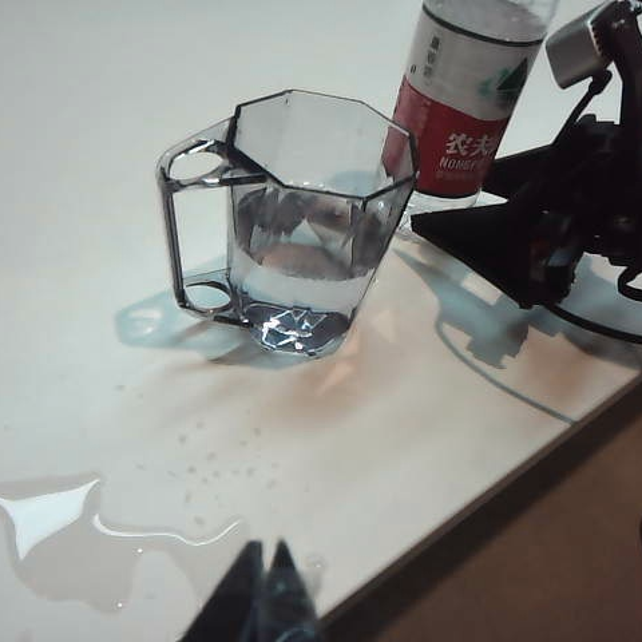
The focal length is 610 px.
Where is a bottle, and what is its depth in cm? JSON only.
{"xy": [476, 47], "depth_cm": 30.3}
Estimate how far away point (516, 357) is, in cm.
33.2
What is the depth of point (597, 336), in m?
0.356
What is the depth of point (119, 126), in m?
0.422
